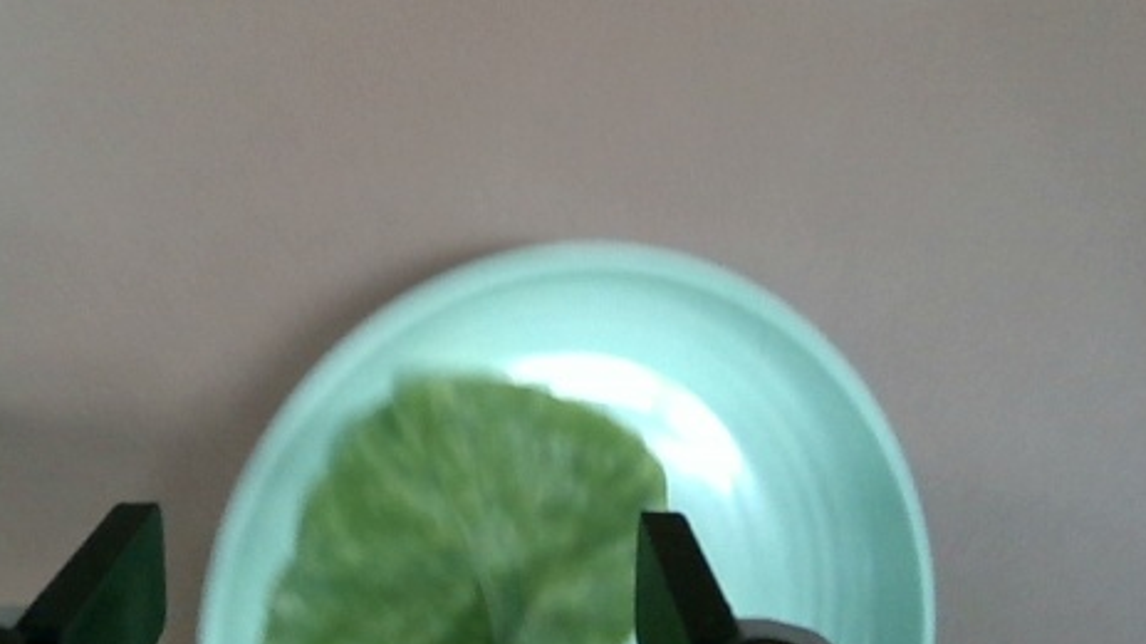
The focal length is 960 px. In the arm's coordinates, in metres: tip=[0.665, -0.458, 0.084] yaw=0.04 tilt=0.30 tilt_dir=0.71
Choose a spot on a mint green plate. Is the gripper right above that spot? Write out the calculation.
Mint green plate: pixel (775, 444)
Where the gripper would land: (347, 485)
Offset right in the picture: about 0.115 m
Offset up in the picture: about 0.005 m
Picture right, in the arm's axes = (cos(yaw), sin(yaw)) = (cos(0.04), sin(0.04)) = (0.999, 0.040)
Picture up, in the arm's axes = (-sin(yaw), cos(yaw)) = (-0.040, 0.999)
Move = offset right * picture right + offset up * picture up = 0.115 * (0.999, 0.040) + 0.005 * (-0.040, 0.999) = (0.115, 0.010) m
Goal = tip + move = (0.665, -0.458) + (0.115, 0.010) = (0.780, -0.448) m
Distance to move = sqrt(0.115^2 + 0.010^2) = 0.115 m
Lined up (within 0.02 m)? 0.115 >= 0.02, so no
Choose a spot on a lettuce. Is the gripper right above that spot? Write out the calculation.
Lettuce: pixel (449, 617)
Where the gripper would land: (347, 485)
Offset right in the picture: about 0.025 m
Offset up in the picture: about -0.033 m
Picture right, in the arm's axes = (cos(yaw), sin(yaw)) = (cos(0.04), sin(0.04)) = (0.999, 0.040)
Picture up, in the arm's axes = (-sin(yaw), cos(yaw)) = (-0.040, 0.999)
Move = offset right * picture right + offset up * picture up = 0.025 * (0.999, 0.040) + (-0.033) * (-0.040, 0.999) = (0.026, -0.032) m
Goal = tip + move = (0.665, -0.458) + (0.026, -0.032) = (0.691, -0.490) m
Distance to move = sqrt(0.026^2 + (-0.032)^2) = 0.041 m
Lined up (within 0.02 m)? 0.041 >= 0.02, so no
